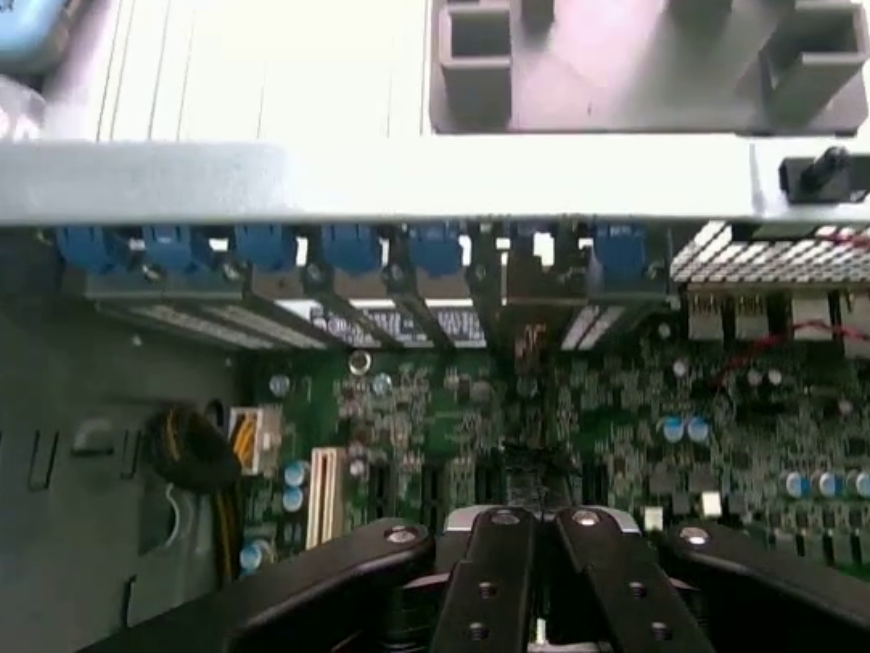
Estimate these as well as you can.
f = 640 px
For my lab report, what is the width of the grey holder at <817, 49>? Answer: Measured across, the grey holder at <817, 49> comes to 0.038 m.
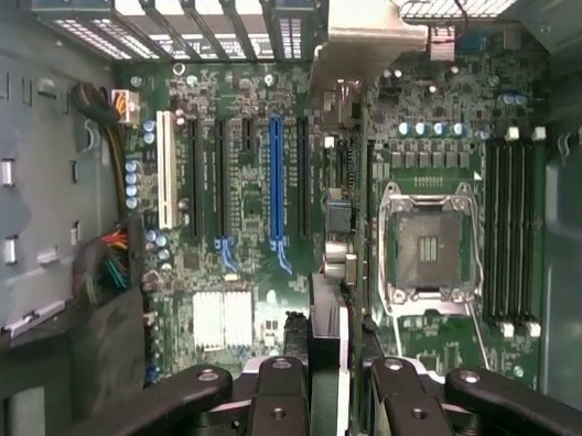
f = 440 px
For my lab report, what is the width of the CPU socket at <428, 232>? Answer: Measured across, the CPU socket at <428, 232> comes to 0.078 m.
